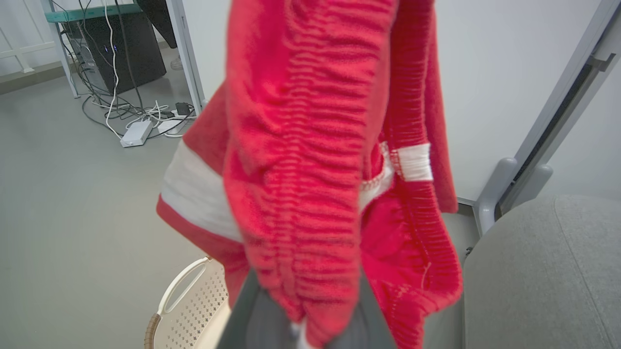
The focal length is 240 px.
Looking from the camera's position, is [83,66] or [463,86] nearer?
[463,86]

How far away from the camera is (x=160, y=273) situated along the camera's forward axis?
1.927ft

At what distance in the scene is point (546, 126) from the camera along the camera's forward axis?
51.2 centimetres

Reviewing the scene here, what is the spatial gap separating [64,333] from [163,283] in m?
0.21

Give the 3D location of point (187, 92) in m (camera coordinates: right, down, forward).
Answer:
(-0.816, -0.545, 1.582)

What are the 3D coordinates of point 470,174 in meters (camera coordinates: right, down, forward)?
(0.450, 0.003, 0.643)

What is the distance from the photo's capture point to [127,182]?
86.3 cm

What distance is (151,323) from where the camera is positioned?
35.8cm

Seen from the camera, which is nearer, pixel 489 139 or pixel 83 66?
pixel 489 139

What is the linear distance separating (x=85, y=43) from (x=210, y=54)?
3.908 feet

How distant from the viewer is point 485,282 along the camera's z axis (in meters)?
0.37

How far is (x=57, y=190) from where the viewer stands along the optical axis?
32.82 inches

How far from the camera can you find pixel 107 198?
2.623 ft

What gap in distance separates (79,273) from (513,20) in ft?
3.76

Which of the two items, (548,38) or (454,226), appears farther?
(454,226)

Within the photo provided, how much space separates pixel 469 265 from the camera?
0.45m

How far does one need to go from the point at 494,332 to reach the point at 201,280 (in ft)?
1.56
